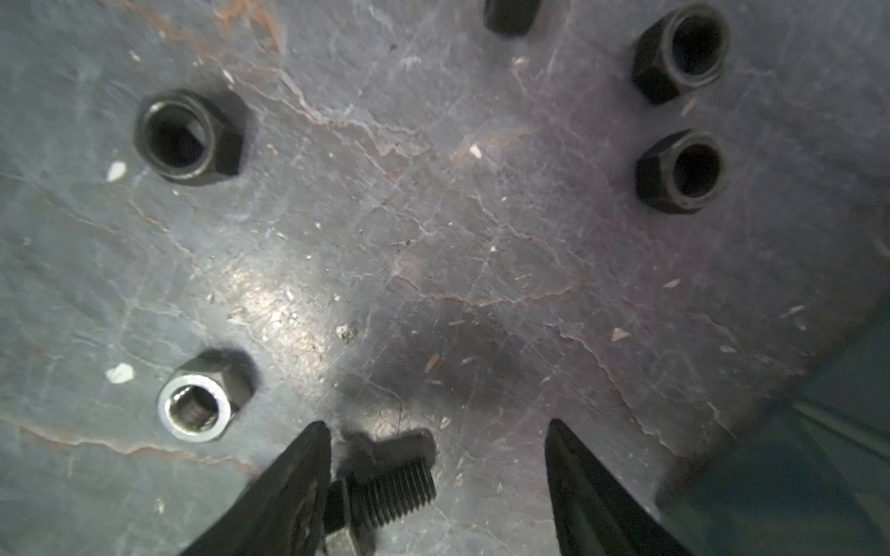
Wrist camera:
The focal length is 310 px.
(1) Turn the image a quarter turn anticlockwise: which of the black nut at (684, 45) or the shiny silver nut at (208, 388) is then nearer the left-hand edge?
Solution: the black nut
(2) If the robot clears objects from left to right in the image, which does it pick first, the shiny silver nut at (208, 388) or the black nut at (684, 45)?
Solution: the shiny silver nut
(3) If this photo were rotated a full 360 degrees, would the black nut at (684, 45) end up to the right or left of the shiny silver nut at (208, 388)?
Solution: right
